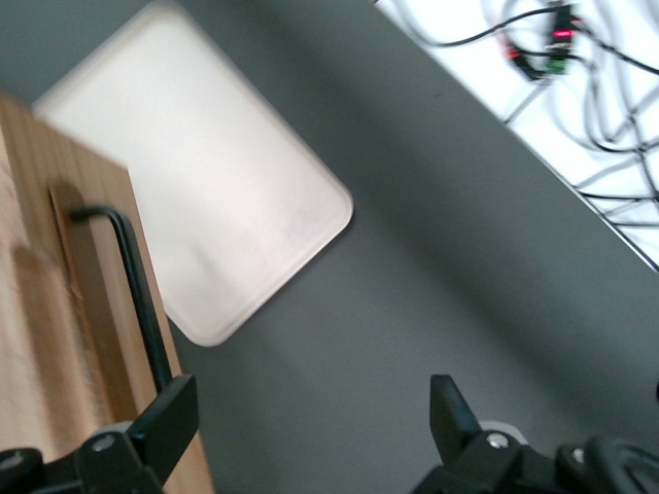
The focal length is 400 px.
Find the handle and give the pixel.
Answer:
[139,294]

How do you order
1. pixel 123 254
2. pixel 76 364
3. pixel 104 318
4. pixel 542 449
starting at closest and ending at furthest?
pixel 76 364 < pixel 104 318 < pixel 123 254 < pixel 542 449

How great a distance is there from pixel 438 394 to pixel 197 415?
84 millimetres

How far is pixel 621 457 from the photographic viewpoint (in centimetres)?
8.8

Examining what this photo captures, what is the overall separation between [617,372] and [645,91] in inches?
14.44

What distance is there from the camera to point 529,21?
52.3cm

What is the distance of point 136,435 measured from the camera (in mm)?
105

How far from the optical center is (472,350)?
1.650ft

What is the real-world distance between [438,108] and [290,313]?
1.081ft

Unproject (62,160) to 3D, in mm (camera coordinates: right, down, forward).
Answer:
(-159, -51, 229)

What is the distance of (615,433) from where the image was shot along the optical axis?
49.4 centimetres

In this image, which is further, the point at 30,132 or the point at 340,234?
the point at 340,234

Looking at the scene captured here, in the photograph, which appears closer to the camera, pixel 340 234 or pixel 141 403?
pixel 141 403

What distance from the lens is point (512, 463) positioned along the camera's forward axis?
0.09 m

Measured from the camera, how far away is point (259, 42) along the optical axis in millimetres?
528

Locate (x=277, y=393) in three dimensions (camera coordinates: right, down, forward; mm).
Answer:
(-72, 187, 505)

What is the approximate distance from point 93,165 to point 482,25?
19.89 inches

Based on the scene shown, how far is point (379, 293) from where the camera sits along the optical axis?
50.9cm
